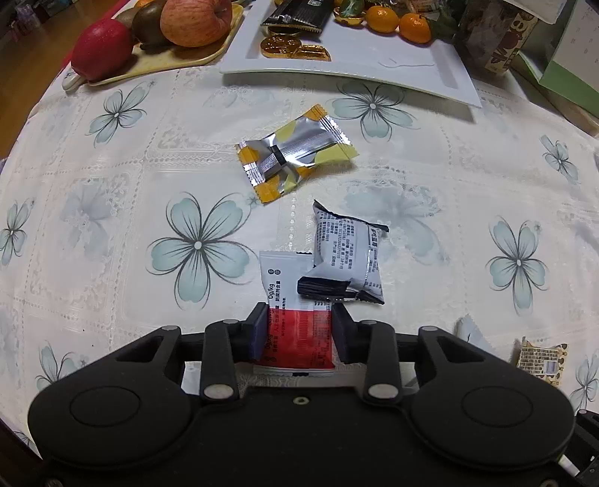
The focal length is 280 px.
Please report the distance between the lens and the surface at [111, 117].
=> roughly 215 mm
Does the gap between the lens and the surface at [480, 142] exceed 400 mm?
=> no
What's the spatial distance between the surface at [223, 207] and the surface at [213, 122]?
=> roughly 81 mm
